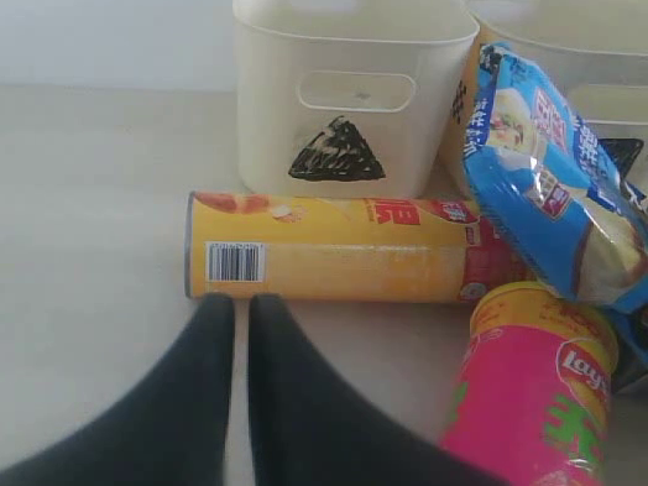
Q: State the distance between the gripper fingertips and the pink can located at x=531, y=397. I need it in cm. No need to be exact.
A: approximately 18 centimeters
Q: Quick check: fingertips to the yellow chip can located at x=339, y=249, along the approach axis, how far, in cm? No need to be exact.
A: approximately 21 centimeters
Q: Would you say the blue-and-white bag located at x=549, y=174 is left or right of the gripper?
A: right
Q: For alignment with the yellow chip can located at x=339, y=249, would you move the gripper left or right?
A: right
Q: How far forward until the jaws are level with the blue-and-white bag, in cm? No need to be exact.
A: approximately 15 centimeters
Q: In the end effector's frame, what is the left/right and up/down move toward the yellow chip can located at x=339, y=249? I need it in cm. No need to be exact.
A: 5 centimeters right, 7 centimeters down
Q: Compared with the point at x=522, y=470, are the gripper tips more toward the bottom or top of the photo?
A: top
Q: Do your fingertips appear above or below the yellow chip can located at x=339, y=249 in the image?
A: below
